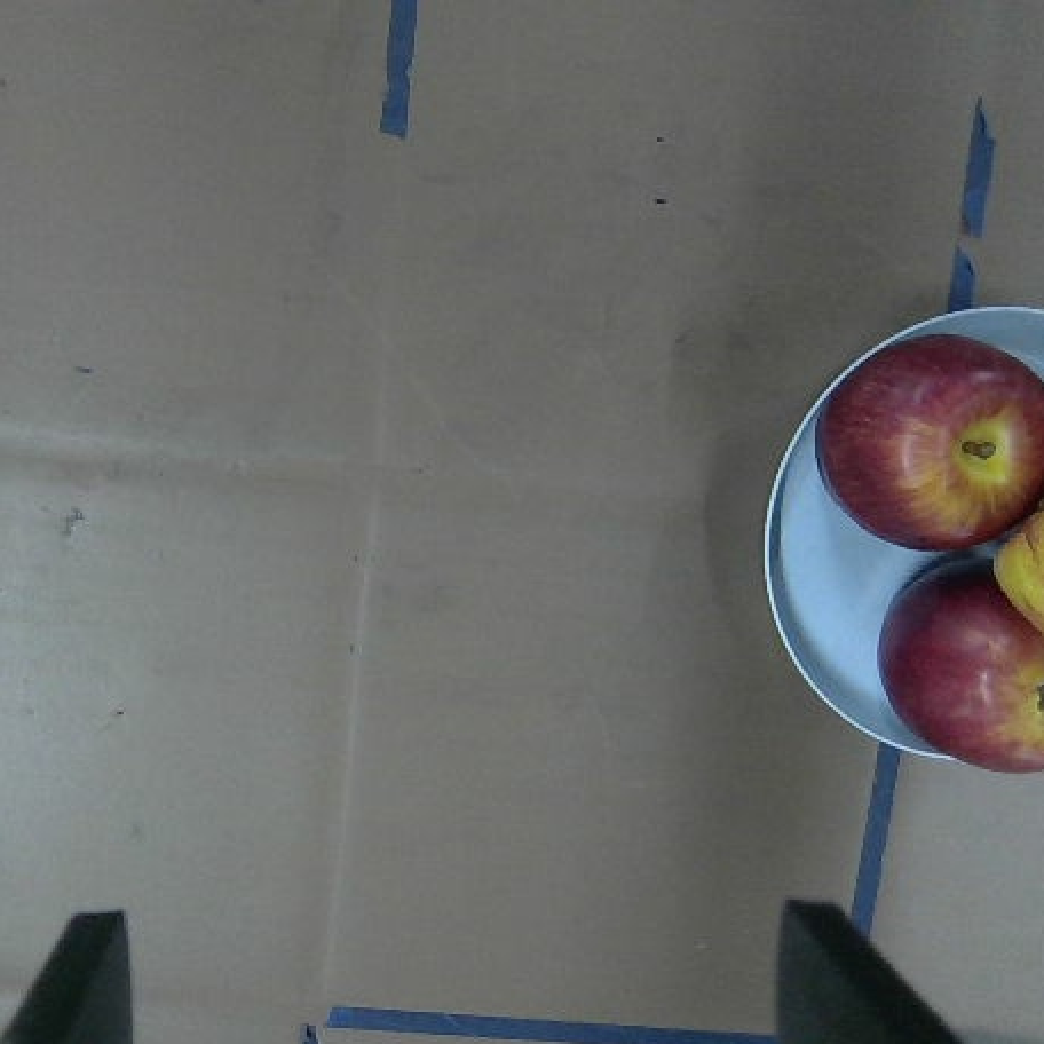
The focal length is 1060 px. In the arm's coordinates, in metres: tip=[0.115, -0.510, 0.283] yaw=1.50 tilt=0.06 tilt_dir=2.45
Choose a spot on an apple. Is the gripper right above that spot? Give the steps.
Apple: at (942, 433)
Going straight down, the gripper lands at: (378, 644)
Gap right in the picture ≈ 0.193 m
Gap up in the picture ≈ 0.080 m
Picture right, in the arm's axes = (cos(yaw), sin(yaw)) = (cos(1.50), sin(1.50)) = (0.071, 0.997)
Picture up, in the arm's axes = (-sin(yaw), cos(yaw)) = (-0.997, 0.071)
Move = gap right · picture right + gap up · picture up = 0.193 · (0.071, 0.997) + 0.080 · (-0.997, 0.071) = (-0.066, 0.198) m
Goal = tip + move = (0.115, -0.510) + (-0.066, 0.198) = (0.049, -0.312) m
Length of the move = √((-0.066)² + 0.198²) = 0.209 m
Lined up (within 0.02 m)? 0.209 ≥ 0.02, so no
